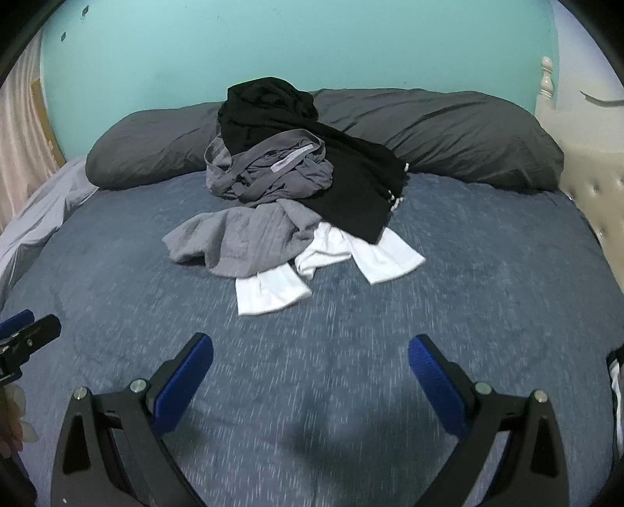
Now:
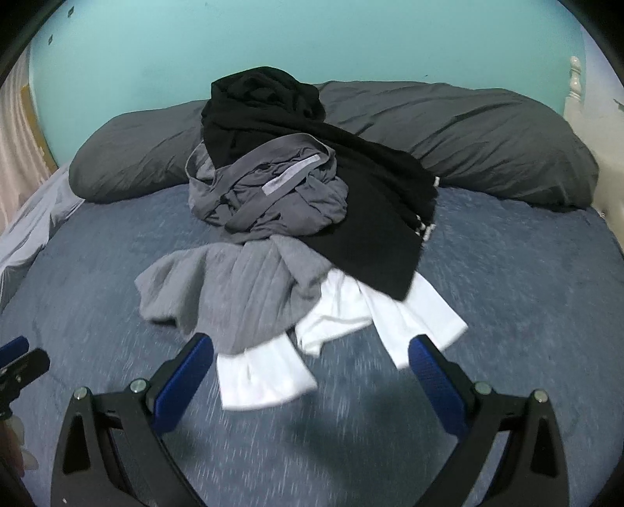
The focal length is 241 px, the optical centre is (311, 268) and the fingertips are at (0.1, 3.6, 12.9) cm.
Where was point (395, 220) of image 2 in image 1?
[370, 191]
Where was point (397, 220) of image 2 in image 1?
[372, 191]
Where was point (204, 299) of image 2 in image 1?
[226, 243]
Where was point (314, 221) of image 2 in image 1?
[309, 188]
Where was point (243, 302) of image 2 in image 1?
[258, 240]
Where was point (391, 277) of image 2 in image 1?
[366, 227]
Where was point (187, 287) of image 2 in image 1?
[212, 234]
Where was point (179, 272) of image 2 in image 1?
[205, 226]
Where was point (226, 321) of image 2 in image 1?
[244, 256]
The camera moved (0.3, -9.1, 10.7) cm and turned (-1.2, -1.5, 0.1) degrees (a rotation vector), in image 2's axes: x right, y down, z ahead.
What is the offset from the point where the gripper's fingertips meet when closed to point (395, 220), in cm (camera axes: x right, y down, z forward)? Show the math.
In image 1: (370, 191)
Lens distortion: too large to triangulate
Depth ≈ 32.4 cm
Right of the camera ≈ 12.1 cm
Down from the camera ≈ -6.8 cm
Offset = (right, down, depth) - fingertips = (12.1, -6.8, 32.4) - (0.1, 3.6, 12.9) = (12.0, -10.4, 19.5) cm
Between the fingers? no
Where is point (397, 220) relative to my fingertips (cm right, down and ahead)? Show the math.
In image 1: (372, 191)
Lens distortion: too large to triangulate
Depth ≈ 32.6 cm
Right of the camera ≈ 12.5 cm
Down from the camera ≈ -7.0 cm
Offset = (right, down, depth) - fingertips = (12.5, -7.0, 32.6) - (0.1, 3.6, 12.9) = (12.4, -10.6, 19.7) cm
Between the fingers? no
